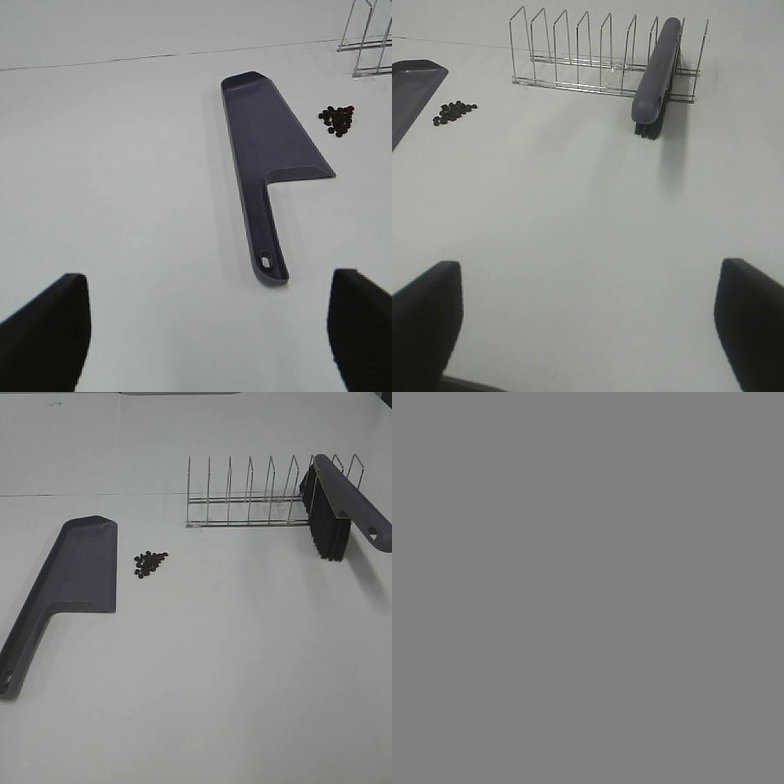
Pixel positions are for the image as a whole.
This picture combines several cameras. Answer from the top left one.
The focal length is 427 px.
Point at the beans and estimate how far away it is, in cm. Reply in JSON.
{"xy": [337, 119], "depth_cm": 56.6}
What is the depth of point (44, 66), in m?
0.665
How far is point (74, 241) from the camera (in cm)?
44.5
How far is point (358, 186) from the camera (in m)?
0.489
